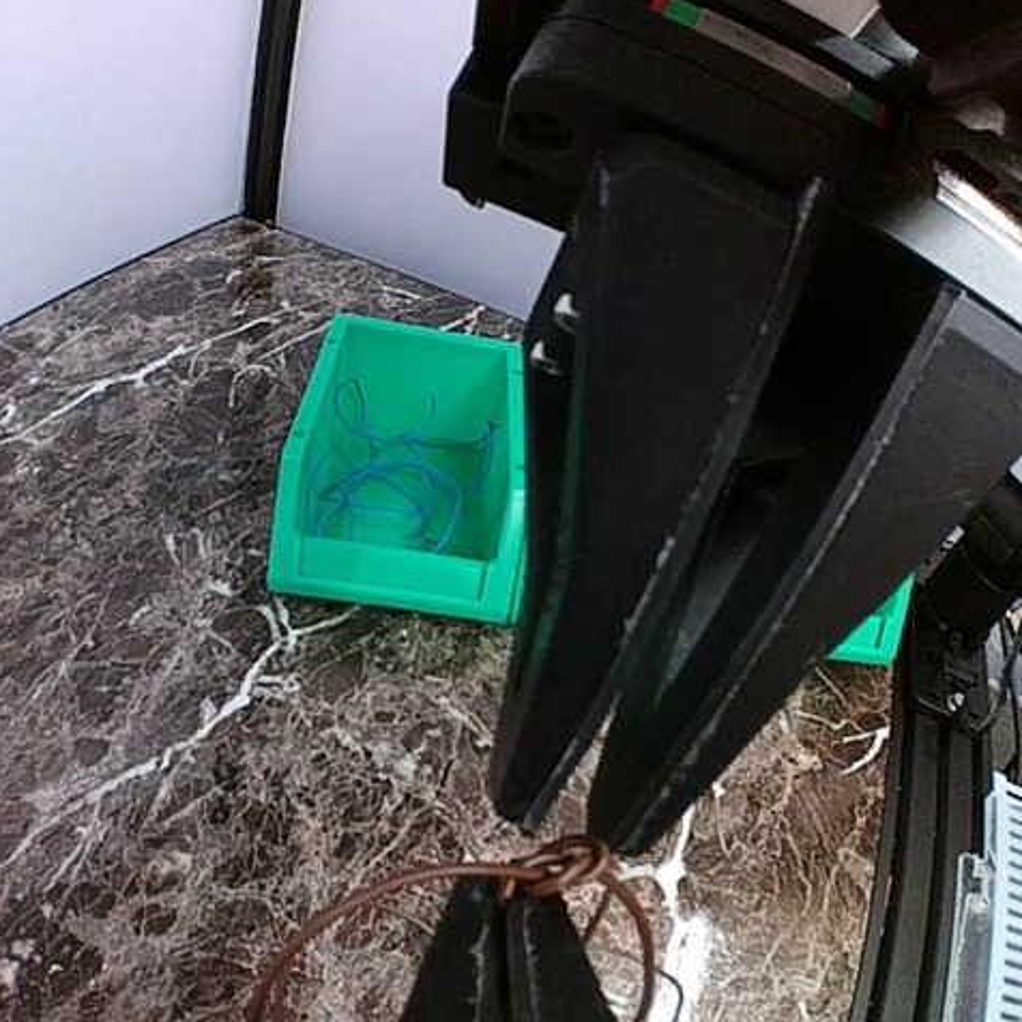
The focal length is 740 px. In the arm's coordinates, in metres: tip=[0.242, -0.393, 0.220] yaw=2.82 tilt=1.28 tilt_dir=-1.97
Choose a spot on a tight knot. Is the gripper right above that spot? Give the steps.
Tight knot: pixel (572, 862)
Where the gripper would land: below the picture
Offset right in the picture ≈ 0.006 m
Offset up in the picture ≈ 0.002 m
Picture right, in the arm's axes = (cos(yaw), sin(yaw)) = (cos(2.82), sin(2.82)) = (-0.949, 0.316)
Picture up, in the arm's axes = (-sin(yaw), cos(yaw)) = (-0.316, -0.949)
Move = offset right × picture right + offset up × picture up = 0.006 × (-0.949, 0.316) + 0.002 × (-0.316, -0.949) = (-0.006, 0.000) m
Goal = tip + move = (0.242, -0.393) + (-0.006, 0.000) = (0.236, -0.393) m
Distance to move = √((-0.006)² + 0.000²) = 0.006 m
Lined up (within 0.02 m)? 0.006 < 0.02, so yes
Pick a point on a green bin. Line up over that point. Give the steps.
Green bin: pixel (389, 565)
Where the gripper would land: below the picture
Offset right in the picture ≈ -0.016 m
Offset up in the picture ≈ 0.214 m
Picture right, in the arm's axes = (cos(yaw), sin(yaw)) = (cos(2.82), sin(2.82)) = (-0.949, 0.316)
Picture up, in the arm's axes = (-sin(yaw), cos(yaw)) = (-0.316, -0.949)
Move = offset right × picture right + offset up × picture up = -0.016 × (-0.949, 0.316) + 0.214 × (-0.316, -0.949) = (-0.052, -0.208) m
Goal = tip + move = (0.242, -0.393) + (-0.052, -0.208) = (0.190, -0.601) m
Distance to move = √((-0.052)² + (-0.208)²) = 0.214 m
Already lined up (within 0.02 m)? 0.214 ≥ 0.02, so no
